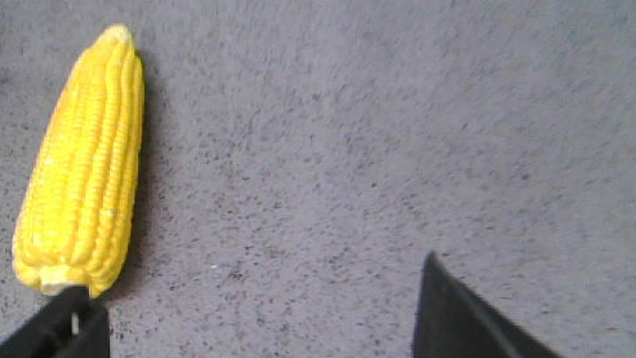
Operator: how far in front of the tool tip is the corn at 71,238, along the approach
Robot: 5.7 in
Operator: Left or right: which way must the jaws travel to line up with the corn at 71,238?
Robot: left
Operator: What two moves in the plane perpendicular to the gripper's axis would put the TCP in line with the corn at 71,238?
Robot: 3.1 in to the left / 2.4 in down
